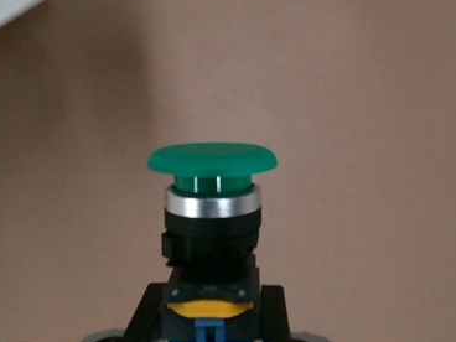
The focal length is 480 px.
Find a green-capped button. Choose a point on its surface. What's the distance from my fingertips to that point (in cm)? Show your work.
Where the fingertips would meet: pixel (217, 315), depth ≈ 16.4 cm
Green-capped button: pixel (206, 169), depth ≈ 13.7 cm
Ahead = object depth − fingertip depth = 13.7 − 16.4 = -2.7 cm
Right of the fingertips ≈ -0.2 cm
Down from the fingertips ≈ -5.2 cm
Total distance = √(ahead² + right² + down²) = √((-2.7)² + (-0.2)² + (-5.2)²) = 5.9 cm
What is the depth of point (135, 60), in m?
0.365
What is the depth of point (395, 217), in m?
0.429
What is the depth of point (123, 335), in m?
0.127
